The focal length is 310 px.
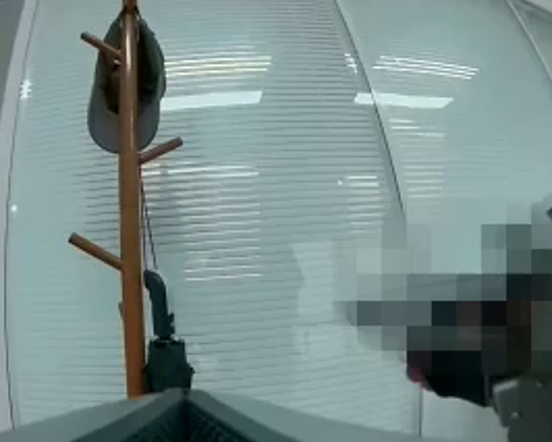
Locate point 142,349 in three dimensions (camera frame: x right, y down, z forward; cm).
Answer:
(-18.3, 18.8, 39.7)

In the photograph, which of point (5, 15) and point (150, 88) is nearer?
point (150, 88)

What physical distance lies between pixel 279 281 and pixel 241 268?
0.10m

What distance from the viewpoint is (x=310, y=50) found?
37.17 inches

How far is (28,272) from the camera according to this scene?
2.029 ft

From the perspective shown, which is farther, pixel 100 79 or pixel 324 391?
pixel 324 391

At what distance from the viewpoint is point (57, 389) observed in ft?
1.90

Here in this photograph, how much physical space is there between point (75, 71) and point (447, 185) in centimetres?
115.8

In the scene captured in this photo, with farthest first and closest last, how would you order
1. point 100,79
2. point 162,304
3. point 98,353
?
point 98,353
point 100,79
point 162,304

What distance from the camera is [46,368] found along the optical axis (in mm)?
582

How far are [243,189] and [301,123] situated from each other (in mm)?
257

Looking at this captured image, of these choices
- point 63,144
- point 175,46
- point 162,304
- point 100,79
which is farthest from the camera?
point 175,46

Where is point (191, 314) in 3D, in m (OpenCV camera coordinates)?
(-0.191, 0.223, 0.701)

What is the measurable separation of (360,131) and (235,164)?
37.2 centimetres

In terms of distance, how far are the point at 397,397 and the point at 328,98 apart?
2.704 ft

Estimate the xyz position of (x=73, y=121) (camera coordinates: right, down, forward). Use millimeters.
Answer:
(-550, -294, 734)

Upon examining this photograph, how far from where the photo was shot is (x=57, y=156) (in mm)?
701

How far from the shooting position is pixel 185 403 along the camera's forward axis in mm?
93

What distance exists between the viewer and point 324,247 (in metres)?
0.81

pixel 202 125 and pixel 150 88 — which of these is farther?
pixel 202 125

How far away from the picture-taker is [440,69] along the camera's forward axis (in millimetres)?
1053

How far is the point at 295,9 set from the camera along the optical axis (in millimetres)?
984

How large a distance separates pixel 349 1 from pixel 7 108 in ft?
3.97
